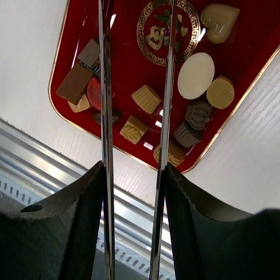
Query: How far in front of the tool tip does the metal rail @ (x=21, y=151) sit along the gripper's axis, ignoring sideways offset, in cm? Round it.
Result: 10 centimetres
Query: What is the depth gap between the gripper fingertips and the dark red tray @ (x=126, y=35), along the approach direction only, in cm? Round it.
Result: 12 centimetres
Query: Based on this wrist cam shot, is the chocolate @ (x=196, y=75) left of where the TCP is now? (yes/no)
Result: No
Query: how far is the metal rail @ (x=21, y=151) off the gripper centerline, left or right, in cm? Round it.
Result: Left 16 centimetres
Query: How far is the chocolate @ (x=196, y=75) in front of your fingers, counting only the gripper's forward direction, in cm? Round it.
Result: 8 centimetres
